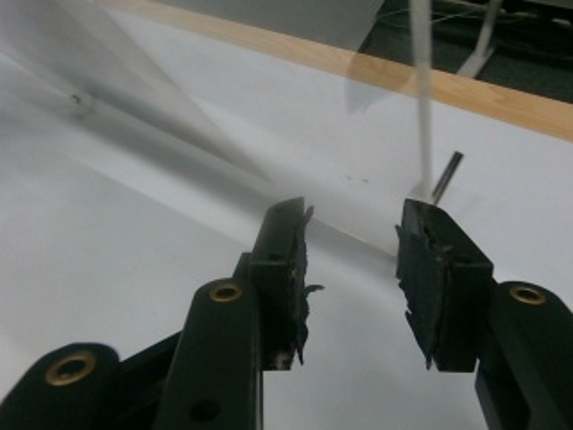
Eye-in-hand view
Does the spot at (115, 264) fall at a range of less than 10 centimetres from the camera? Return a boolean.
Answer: false
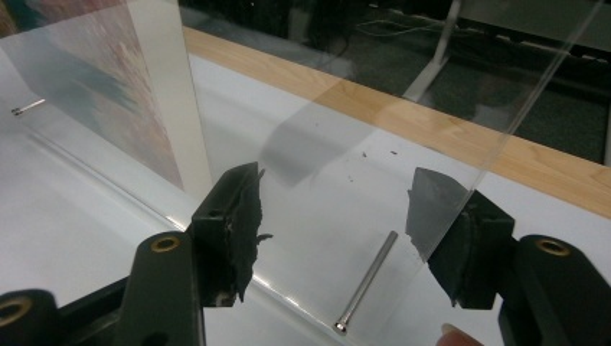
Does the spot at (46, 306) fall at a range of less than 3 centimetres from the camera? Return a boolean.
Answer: false
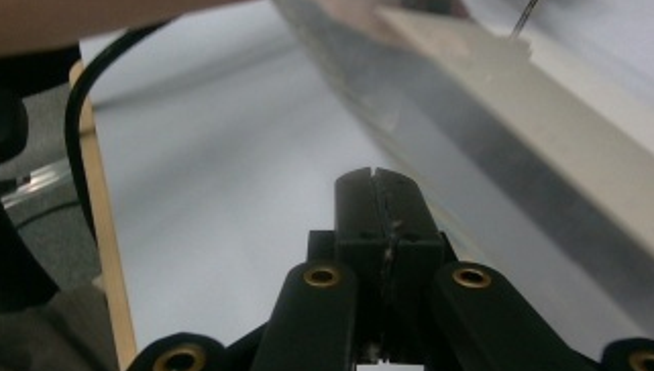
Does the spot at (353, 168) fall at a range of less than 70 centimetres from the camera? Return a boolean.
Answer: true
